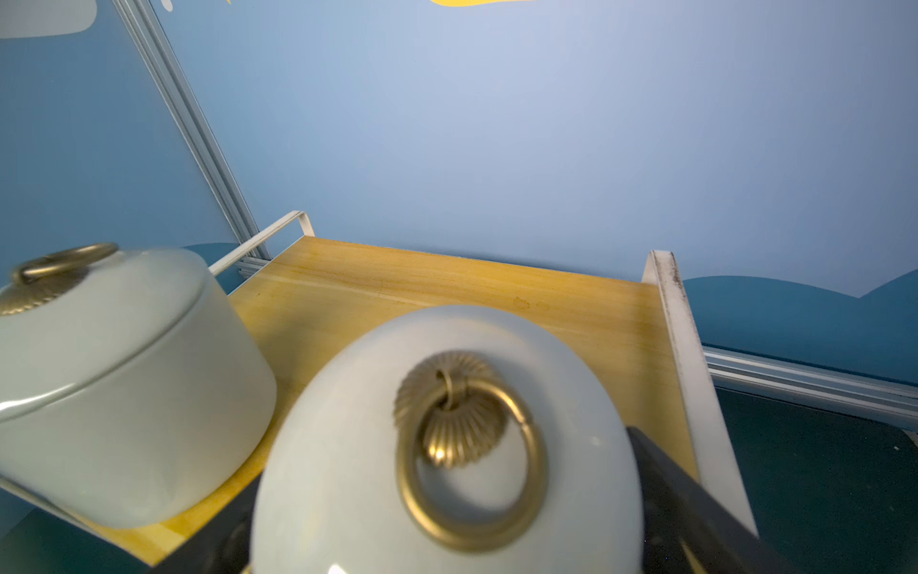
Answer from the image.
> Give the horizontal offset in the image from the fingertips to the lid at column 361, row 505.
It comes to 1.8 cm left.
